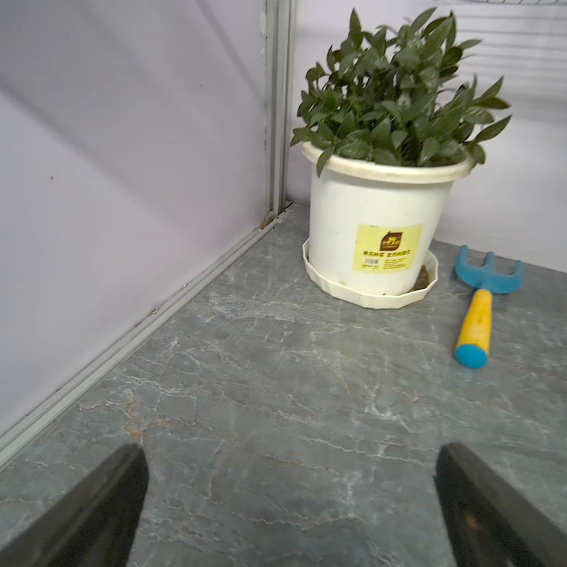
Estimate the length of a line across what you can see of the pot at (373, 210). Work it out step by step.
Real span ≈ 14.2 cm
Opposite edges: (371, 307), (386, 165)
Apparent span = sqrt((386 - 371)^2 + (307 - 165)^2) = 143 px
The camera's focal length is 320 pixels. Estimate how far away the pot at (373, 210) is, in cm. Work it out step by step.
Distance = focal length * real span / apparent span = 320 * 14.2 / 143 = 31.8 cm
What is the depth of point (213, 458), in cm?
21.9
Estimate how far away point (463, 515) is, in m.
0.081
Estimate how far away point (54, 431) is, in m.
0.231
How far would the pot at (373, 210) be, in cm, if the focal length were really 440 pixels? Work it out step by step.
Distance = focal length * real span / apparent span = 440 * 14.2 / 143 = 43.7 cm
